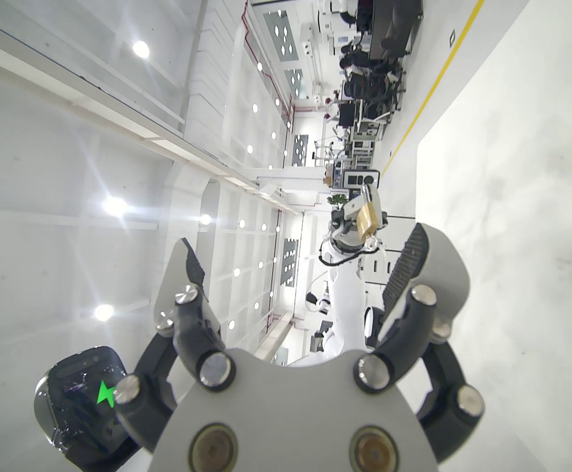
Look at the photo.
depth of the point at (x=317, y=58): 5.12 m
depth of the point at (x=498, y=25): 1.14 m
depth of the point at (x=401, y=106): 3.45 m
